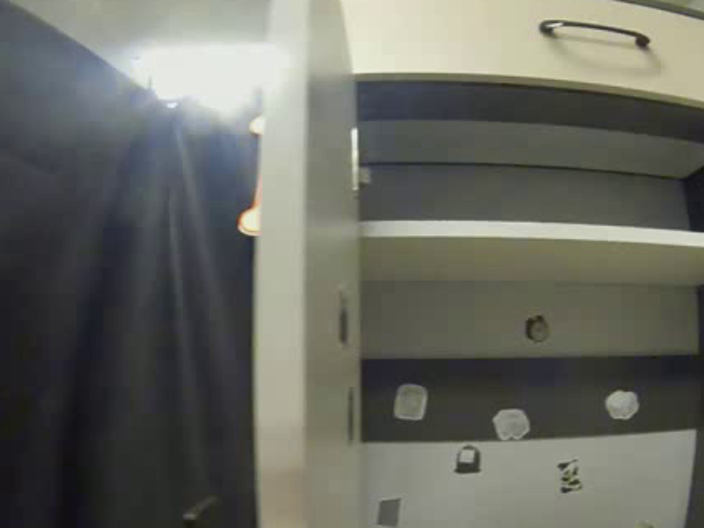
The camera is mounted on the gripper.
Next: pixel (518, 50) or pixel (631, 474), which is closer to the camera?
pixel (518, 50)
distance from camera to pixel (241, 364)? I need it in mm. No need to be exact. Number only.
989
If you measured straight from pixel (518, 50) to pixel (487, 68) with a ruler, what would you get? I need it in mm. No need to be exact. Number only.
44
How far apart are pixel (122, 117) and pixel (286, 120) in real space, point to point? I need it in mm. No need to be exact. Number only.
903
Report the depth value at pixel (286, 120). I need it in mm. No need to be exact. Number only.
159
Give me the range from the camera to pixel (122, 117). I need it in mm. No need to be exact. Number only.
914
